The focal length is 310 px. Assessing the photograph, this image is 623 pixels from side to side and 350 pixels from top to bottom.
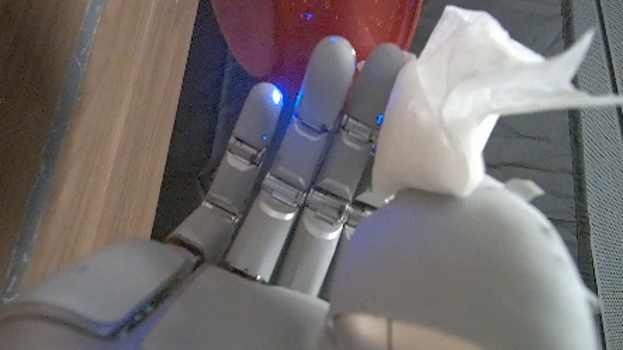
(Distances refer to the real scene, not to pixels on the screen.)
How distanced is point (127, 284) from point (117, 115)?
343 millimetres

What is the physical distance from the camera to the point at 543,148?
2.195 ft

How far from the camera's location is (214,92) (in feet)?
1.892

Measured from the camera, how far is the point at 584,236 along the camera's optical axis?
0.631 meters

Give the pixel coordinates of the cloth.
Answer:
[466,113]

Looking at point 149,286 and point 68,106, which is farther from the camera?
point 68,106

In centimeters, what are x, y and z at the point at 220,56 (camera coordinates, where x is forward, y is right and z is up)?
(60.2, -16.5, 19.4)

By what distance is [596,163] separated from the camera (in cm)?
88.9

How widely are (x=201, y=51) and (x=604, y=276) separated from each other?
3.544 feet

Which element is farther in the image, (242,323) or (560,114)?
(560,114)

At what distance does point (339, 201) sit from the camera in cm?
11.4

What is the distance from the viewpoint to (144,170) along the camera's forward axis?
436 mm

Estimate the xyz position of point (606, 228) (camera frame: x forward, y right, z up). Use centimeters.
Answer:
(82.6, 80.6, -13.7)

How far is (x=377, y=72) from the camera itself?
0.385 feet

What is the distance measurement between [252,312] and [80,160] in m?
0.297

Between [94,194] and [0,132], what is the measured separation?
12.3 centimetres

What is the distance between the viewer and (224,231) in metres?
0.106
